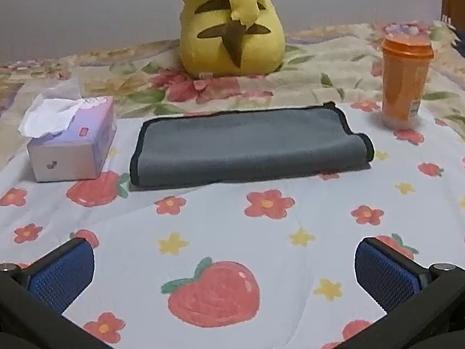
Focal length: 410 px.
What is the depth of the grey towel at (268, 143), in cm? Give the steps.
Actual size ~ 30.1 cm
Edge pixels: (133, 155), (366, 135)
Size in pixels = sqrt((366 - 133)**2 + (155 - 135)**2) = 234 px
Distance = focal length * actual size / size in pixels = 410 * 30.1 / 234 = 52.7 cm
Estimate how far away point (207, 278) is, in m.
0.35
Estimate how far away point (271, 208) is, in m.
0.44
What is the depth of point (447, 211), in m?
0.41
